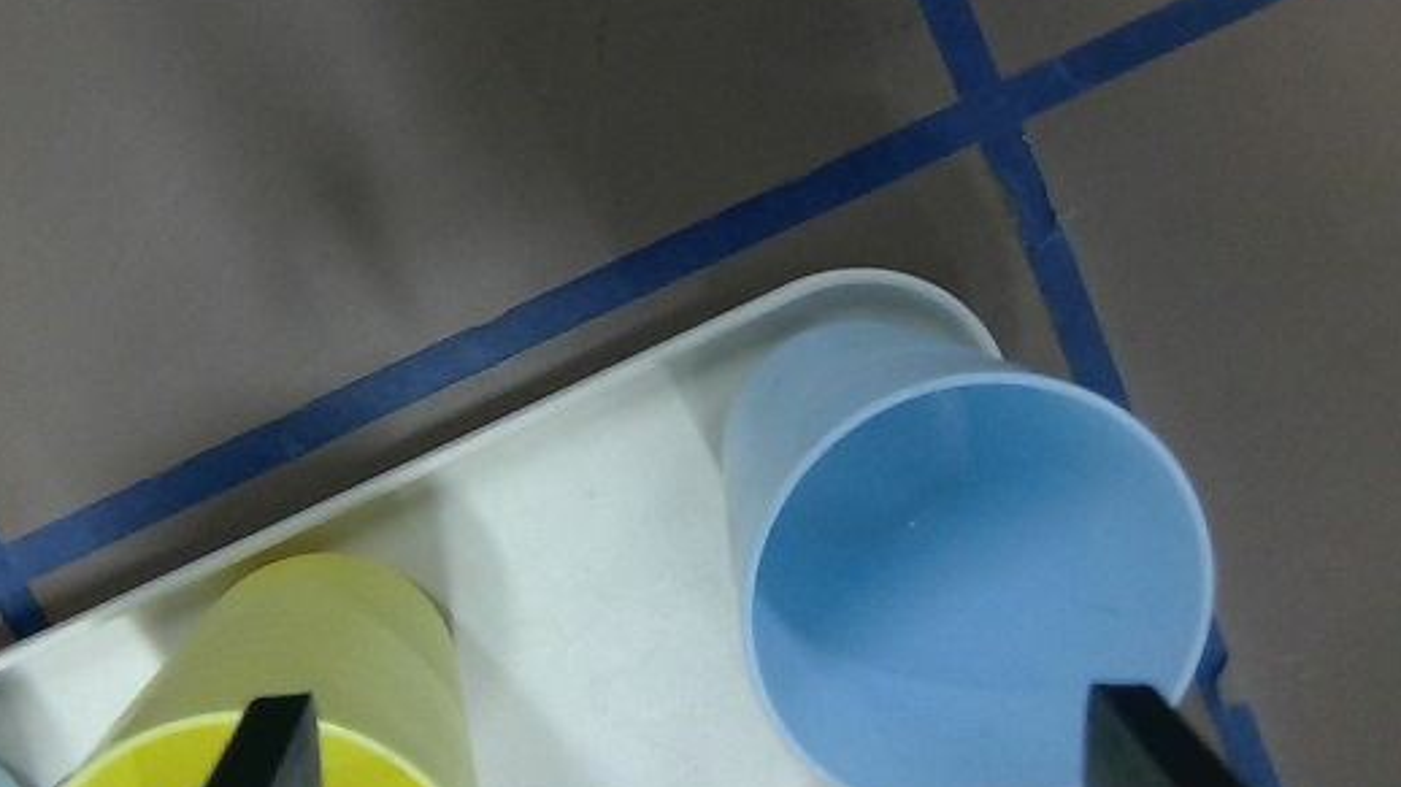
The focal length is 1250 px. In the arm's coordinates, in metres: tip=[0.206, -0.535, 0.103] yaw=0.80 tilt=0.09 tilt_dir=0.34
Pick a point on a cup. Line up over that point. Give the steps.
Cup: at (972, 544)
Going straight down, the gripper lands at: (614, 446)
Error right in the picture ≈ 0.073 m
Error up in the picture ≈ -0.018 m
Picture right, in the arm's axes = (cos(yaw), sin(yaw)) = (cos(0.80), sin(0.80)) = (0.697, 0.717)
Picture up, in the arm's axes = (-sin(yaw), cos(yaw)) = (-0.717, 0.697)
Move = error right × picture right + error up × picture up = 0.073 × (0.697, 0.717) + (-0.018) × (-0.717, 0.697) = (0.064, 0.040) m
Goal = tip + move = (0.206, -0.535) + (0.064, 0.040) = (0.270, -0.495) m
Length of the move = √(0.064² + 0.040²) = 0.075 m
Lined up before moving (within 0.02 m)? 0.075 ≥ 0.02, so no
